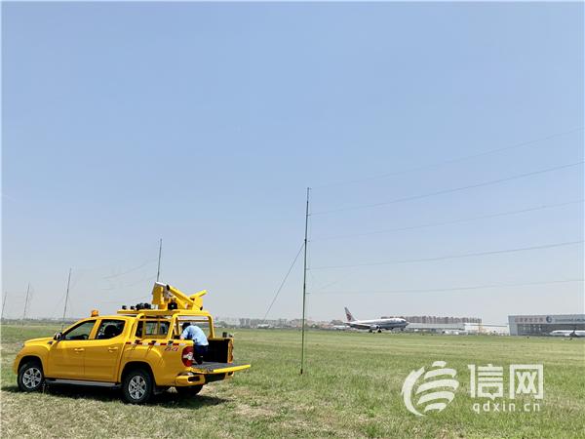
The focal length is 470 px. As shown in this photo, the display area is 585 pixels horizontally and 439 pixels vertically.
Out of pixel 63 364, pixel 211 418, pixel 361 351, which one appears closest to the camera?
pixel 211 418

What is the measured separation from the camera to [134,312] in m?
11.8

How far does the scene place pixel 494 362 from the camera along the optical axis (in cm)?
2822

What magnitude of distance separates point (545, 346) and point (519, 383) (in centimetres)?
4713

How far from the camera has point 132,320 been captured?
11.5 metres

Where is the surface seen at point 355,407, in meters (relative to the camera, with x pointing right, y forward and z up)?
(1.48, 11.09, -4.41)

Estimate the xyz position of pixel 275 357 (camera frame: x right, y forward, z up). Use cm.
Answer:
(-97, 2686, -785)

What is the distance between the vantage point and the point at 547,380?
57.9 feet

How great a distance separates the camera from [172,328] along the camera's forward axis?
11078 millimetres

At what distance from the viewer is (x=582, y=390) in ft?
49.4

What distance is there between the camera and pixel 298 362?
2356cm

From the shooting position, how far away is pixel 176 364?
10.5 meters

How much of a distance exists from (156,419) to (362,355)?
2312cm

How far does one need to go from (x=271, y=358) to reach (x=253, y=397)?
1398 centimetres

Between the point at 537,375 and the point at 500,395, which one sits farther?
the point at 537,375

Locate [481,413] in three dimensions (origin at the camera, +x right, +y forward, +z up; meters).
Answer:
(4.22, 10.56, -4.33)

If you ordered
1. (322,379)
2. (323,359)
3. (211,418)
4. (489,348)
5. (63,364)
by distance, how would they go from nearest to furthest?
(211,418), (63,364), (322,379), (323,359), (489,348)

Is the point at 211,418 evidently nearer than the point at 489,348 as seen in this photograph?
Yes

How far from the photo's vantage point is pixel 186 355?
10523 mm

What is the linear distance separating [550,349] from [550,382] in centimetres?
3768

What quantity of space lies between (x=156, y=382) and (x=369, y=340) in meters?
54.2

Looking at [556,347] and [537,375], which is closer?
[537,375]

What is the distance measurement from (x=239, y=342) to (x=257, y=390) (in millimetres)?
33358
